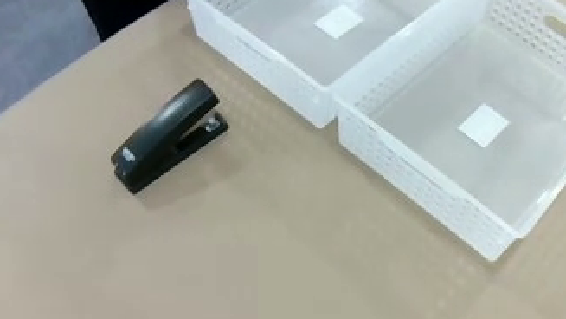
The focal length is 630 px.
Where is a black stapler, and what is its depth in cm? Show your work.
Position in the image: (180, 129)
Opposite edges: (120, 177), (217, 99)
Apparent size = sqrt((217 - 120)^2 + (177 - 99)^2) = 124 px
Physical size ≈ 11.6 cm
Depth = focal length * physical size / apparent size = 630 * 11.6 / 124 = 58.9 cm
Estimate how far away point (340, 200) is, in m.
0.589
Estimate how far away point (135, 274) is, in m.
0.536
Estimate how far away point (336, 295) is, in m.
0.539
